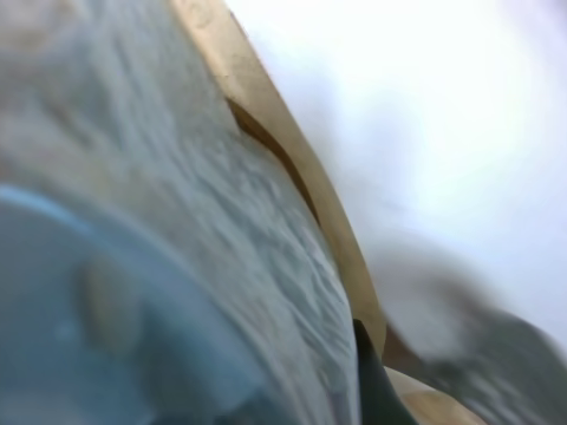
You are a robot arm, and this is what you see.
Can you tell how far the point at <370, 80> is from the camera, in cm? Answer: About 38.5 centimeters.
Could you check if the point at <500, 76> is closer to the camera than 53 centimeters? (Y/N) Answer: Y
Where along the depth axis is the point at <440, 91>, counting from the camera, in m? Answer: I'd estimate 0.349 meters.
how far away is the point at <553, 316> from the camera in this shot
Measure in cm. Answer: Somewhere near 40.1 centimeters.
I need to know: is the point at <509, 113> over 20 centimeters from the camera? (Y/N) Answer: Y
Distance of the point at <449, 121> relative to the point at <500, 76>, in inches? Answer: They're about 2.2 inches apart.
